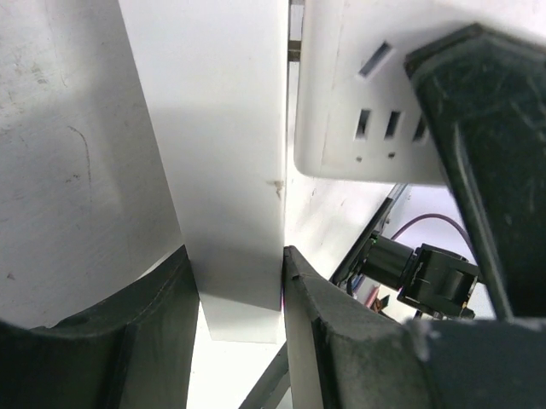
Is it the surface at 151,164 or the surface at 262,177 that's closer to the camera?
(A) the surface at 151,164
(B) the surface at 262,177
B
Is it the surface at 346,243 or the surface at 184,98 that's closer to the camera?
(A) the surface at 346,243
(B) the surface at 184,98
B
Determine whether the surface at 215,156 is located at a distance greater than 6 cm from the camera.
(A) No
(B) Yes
B
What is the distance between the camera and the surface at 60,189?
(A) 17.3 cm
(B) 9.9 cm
B
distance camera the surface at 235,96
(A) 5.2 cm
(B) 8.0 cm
B
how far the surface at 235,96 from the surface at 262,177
2.4 cm
